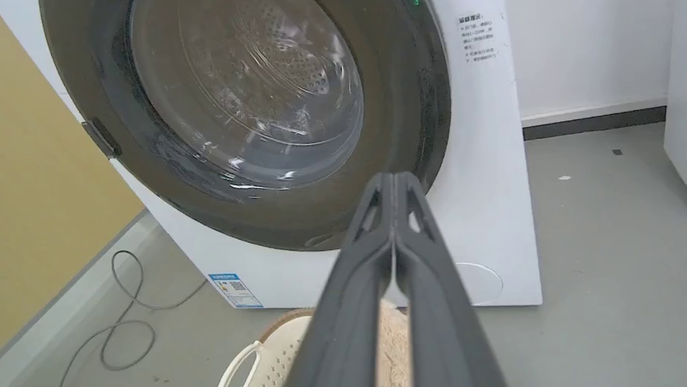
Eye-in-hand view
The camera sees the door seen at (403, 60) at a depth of 34.0 cm.
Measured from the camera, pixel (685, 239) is 58.3 cm away.
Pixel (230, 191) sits 57.2 cm from the camera.
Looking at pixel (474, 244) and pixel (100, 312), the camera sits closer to pixel (474, 244).
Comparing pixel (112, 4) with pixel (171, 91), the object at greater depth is pixel (171, 91).
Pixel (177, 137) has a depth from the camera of 56.3 cm.
